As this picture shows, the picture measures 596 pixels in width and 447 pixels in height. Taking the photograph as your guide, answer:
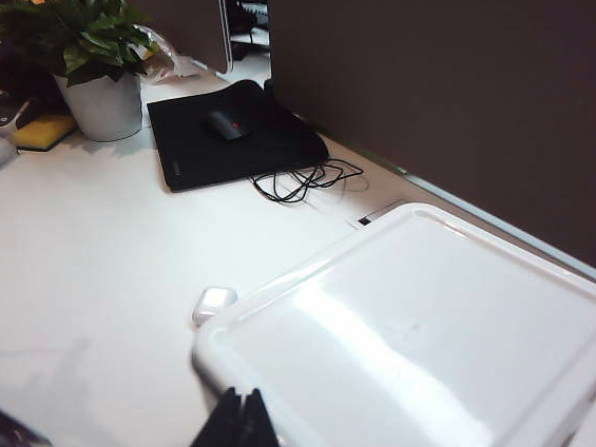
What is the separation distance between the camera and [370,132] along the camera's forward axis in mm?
801

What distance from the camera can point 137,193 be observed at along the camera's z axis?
2.567 ft

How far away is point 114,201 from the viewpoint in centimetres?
76.4

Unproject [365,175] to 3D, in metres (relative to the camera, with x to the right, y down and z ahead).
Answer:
(0.113, -0.080, 0.804)

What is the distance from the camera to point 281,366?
0.665 feet

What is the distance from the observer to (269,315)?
22.5 cm

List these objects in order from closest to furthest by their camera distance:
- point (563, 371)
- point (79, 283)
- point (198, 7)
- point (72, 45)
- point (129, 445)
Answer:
point (563, 371) → point (129, 445) → point (79, 283) → point (72, 45) → point (198, 7)

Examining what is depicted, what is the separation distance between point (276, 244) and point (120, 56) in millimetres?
430

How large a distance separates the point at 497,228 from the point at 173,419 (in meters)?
0.483

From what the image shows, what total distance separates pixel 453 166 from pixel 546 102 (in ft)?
0.561

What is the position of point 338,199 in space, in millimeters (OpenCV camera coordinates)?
(62, -37, 747)

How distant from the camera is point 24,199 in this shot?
0.780 m

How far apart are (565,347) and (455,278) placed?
56 mm

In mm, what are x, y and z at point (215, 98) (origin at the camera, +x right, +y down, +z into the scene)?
(-175, -266, 1018)

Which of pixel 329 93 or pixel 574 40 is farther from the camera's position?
pixel 329 93

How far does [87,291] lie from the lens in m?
0.599

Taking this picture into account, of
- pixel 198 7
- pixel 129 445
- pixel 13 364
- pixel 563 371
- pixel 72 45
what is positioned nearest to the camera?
pixel 563 371

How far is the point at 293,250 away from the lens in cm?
65.0

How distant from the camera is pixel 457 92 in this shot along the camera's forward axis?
625 millimetres

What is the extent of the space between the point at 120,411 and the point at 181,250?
0.243 meters

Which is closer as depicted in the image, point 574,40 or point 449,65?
point 574,40

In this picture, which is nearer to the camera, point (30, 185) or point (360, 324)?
point (360, 324)

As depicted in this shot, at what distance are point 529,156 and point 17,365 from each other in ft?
2.053
